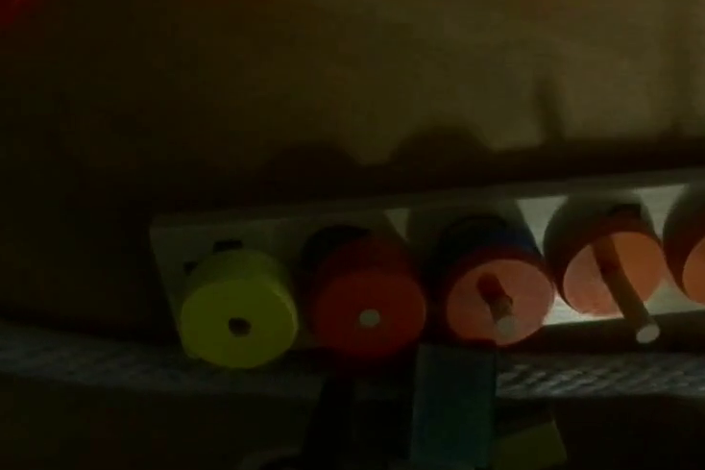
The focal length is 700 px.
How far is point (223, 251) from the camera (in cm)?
22.3
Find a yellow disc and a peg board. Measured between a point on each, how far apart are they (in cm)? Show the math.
Yellow disc: at (240, 309), depth ≈ 21.5 cm
Peg board: at (555, 208), depth ≈ 22.9 cm
Offset across the image ≈ 10.4 cm
Depth offset = 22.9 - 21.5 = 1.4 cm
Distance = √(offset across the image² + depth offset²) = √(10.4² + 1.4²) = 10.5 cm
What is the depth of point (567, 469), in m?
0.326
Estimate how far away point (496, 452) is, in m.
0.301
